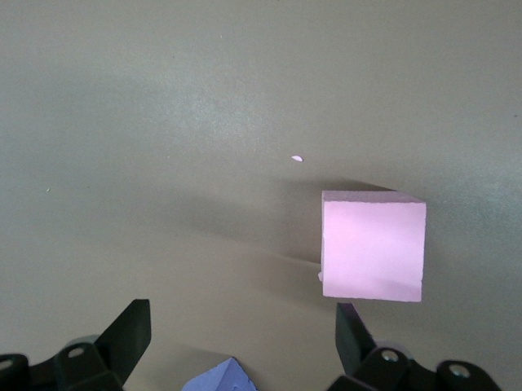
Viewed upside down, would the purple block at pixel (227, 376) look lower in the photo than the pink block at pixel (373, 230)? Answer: no
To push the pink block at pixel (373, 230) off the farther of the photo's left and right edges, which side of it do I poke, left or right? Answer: right
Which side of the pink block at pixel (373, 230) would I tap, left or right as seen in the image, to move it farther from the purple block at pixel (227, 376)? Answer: left
